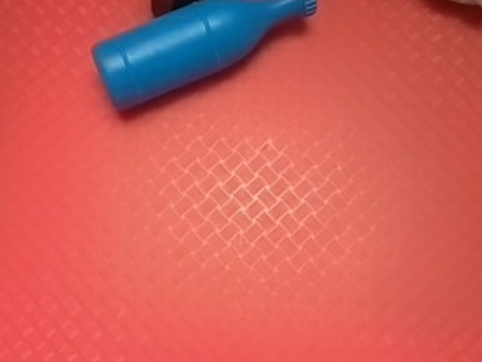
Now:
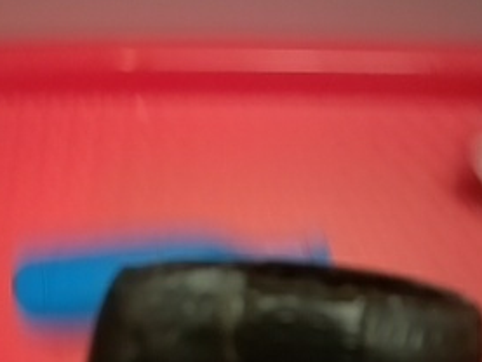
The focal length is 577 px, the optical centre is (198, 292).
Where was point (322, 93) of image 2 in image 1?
out of view
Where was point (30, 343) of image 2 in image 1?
[70, 75]
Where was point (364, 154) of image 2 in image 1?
out of view
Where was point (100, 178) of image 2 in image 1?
out of view
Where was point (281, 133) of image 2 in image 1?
out of view
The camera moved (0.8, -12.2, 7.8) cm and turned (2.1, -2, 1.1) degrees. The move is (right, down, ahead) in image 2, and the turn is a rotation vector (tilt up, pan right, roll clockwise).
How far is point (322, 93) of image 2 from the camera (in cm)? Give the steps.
Same point in image 1: out of view, so can't triangulate
Depth: about 23.2 cm
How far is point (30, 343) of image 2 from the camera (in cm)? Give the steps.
Same point in image 1: (70, 75)
Lens distortion: small
Without the rotation = (70, 75) rotated by (-2.1, 2, -1.1) degrees = (89, 103)
Shift in y = 103 - 343 = -240 px
Pixels from centre = 103 - 292 = -189 px
Depth = (focal length * move down - pixels from centre * move ahead) / shift = (577 * (-12.2) - (-189) * 7.8) / (-240) = (-7039.4 - (-1474.2)) / (-240) = -5565.2 / (-240) = 23.2 cm
